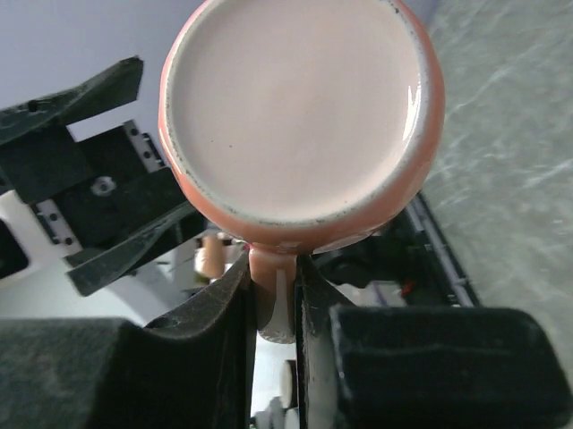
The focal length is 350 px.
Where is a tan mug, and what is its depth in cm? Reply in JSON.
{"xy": [301, 106], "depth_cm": 9.5}
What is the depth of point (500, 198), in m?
0.366
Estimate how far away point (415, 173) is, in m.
0.092
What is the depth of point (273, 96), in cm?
9.6
